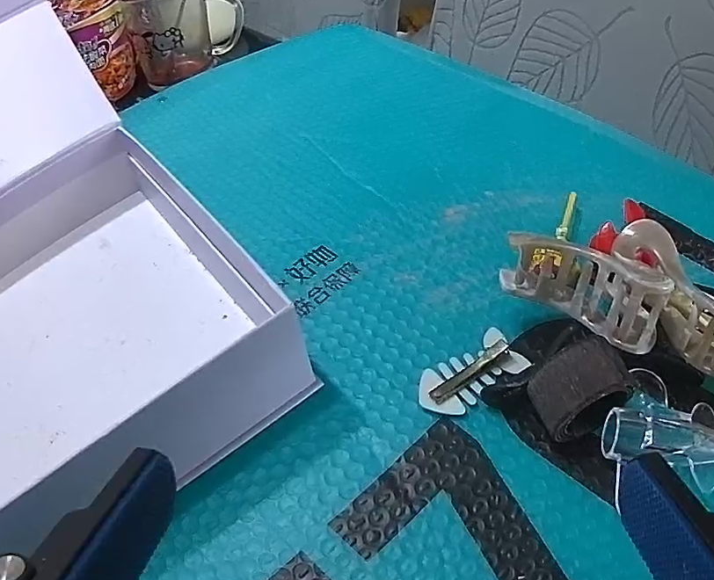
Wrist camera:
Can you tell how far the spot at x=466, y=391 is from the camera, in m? 0.237 m
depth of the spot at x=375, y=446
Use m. 0.227 m
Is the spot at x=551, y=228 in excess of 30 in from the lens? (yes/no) no
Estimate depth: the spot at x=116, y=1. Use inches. 17.4 in
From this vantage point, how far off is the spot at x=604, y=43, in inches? 17.4 in
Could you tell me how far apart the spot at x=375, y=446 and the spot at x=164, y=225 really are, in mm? 205 mm
